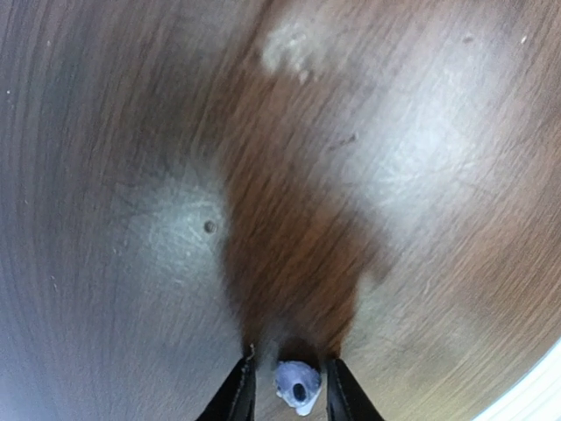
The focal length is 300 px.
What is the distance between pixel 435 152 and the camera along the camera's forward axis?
0.210 feet

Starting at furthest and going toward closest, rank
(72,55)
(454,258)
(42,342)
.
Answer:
(42,342)
(454,258)
(72,55)

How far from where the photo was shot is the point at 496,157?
6.4cm

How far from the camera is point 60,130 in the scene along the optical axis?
0.205 feet

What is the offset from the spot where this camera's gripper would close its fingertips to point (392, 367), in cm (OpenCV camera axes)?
(3.7, 0.1, 0.1)

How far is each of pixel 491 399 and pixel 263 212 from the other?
154mm

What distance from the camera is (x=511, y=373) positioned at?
10.1 centimetres

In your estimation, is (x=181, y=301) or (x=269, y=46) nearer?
(x=269, y=46)

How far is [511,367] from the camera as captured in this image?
0.325 ft

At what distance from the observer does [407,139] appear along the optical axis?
63 mm

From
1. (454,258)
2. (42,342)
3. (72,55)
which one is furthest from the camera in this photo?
(42,342)

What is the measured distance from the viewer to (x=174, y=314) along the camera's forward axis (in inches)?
3.36

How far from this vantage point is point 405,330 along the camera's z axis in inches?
3.40

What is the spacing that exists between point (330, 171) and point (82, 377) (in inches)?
5.87

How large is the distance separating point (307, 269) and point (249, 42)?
2.26 inches

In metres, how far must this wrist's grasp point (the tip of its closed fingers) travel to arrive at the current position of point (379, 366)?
0.032

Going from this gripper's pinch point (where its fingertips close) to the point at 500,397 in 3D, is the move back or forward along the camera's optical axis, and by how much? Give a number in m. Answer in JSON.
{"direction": "forward", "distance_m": 0.018}

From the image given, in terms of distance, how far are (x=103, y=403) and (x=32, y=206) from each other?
0.372ft

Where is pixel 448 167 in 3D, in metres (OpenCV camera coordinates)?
(0.040, -0.013, 0.065)

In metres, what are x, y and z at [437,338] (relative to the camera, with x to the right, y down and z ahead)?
(0.052, 0.042, 0.089)

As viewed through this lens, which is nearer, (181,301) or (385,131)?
(385,131)

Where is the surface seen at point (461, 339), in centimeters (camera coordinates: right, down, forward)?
(6.3, 4.4, 8.9)

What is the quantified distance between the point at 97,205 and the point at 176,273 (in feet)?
0.099

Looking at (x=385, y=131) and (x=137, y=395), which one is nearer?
(x=385, y=131)

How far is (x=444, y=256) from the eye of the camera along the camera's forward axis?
0.075 meters

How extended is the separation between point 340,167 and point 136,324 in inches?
3.28

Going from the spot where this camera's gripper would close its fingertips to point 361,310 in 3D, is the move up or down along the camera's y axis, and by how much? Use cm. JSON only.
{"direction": "up", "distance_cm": 2.6}
